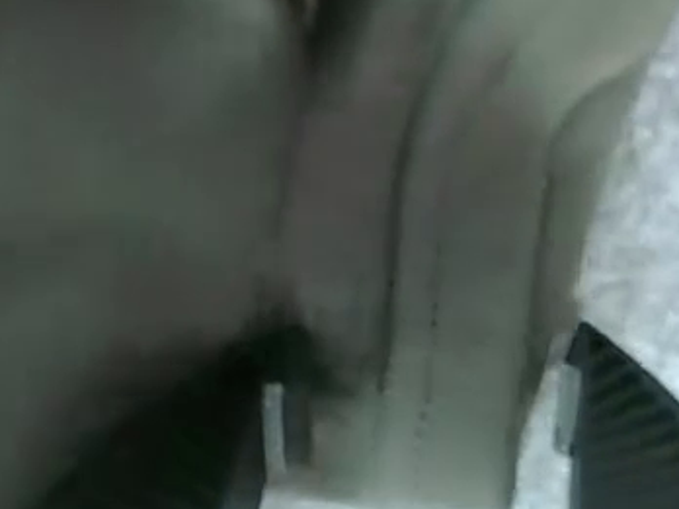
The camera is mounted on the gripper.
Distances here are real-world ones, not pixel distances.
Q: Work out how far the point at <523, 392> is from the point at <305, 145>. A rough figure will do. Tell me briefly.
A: Approximately 5cm.
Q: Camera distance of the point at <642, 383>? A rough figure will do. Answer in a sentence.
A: It's 11cm away.
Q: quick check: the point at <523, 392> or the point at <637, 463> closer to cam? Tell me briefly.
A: Closer: the point at <637, 463>
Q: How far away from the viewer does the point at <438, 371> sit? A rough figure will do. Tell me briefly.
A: Around 12cm.
